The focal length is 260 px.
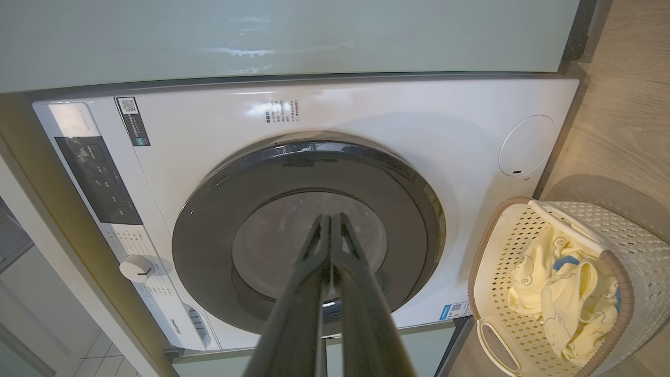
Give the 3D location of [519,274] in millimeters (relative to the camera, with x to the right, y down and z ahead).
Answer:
(316, 148, 432)

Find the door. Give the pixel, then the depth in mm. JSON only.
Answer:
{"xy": [272, 234], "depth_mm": 482}

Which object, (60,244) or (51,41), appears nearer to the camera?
(51,41)

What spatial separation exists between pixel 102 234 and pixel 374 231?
488mm

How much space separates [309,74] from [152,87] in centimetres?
20.2

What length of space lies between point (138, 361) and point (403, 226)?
0.618 m

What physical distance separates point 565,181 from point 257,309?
0.653 m

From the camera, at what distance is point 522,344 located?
0.458m

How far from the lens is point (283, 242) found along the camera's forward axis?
19.66 inches

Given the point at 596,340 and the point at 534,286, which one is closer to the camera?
the point at 596,340

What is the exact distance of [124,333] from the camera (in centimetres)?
47.6

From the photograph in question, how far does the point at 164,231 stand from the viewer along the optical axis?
0.425 meters

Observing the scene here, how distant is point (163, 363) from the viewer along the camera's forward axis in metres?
0.578

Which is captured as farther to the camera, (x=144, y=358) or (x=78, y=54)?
(x=144, y=358)

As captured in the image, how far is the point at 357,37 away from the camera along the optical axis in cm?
32.9

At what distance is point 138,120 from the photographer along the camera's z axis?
33.5cm

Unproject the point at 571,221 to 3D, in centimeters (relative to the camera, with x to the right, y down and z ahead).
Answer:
(31.5, 4.5, 33.3)

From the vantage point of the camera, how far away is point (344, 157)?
1.190ft
